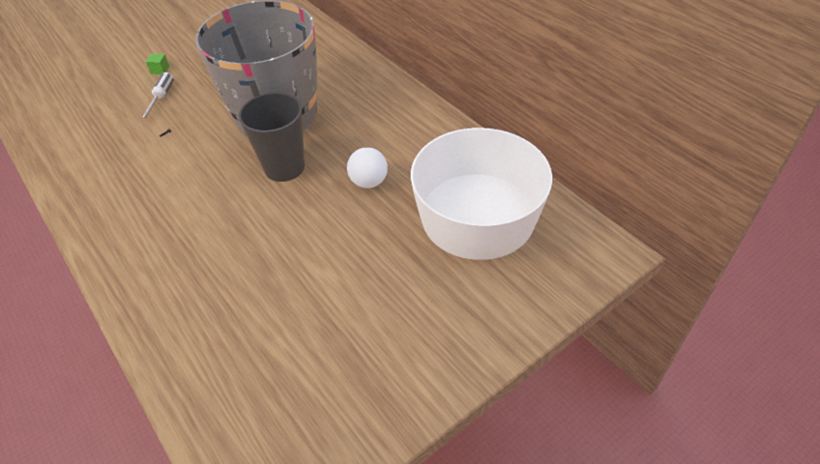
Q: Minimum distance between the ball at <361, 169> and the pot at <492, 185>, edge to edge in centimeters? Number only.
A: 5.6
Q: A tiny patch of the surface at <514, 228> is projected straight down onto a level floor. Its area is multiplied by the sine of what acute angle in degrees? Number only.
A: 8
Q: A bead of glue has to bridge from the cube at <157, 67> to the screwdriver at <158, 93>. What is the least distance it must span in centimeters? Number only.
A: 2.3
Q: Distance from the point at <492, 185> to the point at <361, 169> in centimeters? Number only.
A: 18.7
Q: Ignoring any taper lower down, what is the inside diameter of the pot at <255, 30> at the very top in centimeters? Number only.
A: 16.4
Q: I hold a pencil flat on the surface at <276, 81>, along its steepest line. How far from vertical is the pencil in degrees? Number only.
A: 5
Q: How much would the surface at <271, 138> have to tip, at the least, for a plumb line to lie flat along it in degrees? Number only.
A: 7
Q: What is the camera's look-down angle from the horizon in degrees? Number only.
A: 49
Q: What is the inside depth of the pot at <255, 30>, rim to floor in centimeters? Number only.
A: 14.8
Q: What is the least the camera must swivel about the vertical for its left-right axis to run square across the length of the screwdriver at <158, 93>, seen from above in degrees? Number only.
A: 7
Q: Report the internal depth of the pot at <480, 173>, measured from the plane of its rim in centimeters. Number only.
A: 7.4
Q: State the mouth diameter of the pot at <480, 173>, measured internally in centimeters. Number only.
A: 17.3
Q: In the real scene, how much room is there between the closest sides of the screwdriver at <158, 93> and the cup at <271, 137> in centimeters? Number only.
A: 23.1
